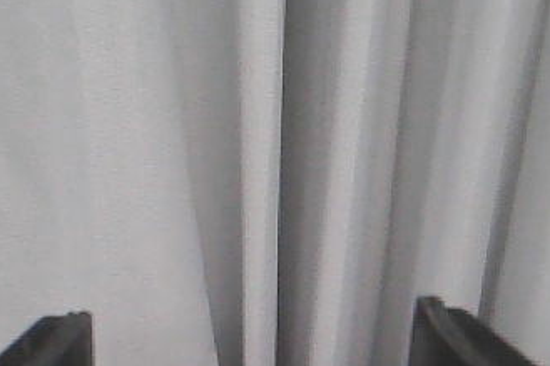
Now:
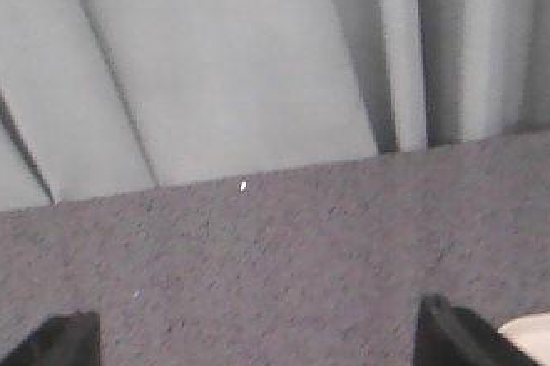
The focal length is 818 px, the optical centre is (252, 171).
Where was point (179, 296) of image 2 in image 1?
out of view
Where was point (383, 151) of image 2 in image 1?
out of view
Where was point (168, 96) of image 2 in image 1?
[15, 320]
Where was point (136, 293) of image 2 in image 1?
out of view
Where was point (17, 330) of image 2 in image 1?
out of view
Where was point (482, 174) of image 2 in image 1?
out of view
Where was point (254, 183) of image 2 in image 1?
out of view
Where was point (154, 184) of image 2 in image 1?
out of view
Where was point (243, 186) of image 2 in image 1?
out of view
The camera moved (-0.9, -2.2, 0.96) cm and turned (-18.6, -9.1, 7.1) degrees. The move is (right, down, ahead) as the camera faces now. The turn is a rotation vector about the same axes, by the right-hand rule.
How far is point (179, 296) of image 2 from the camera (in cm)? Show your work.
Match in image 1: out of view, so can't triangulate
Depth ≈ 60.1 cm
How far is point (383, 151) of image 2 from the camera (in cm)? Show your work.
Match in image 1: out of view, so can't triangulate
Depth ≈ 70.7 cm
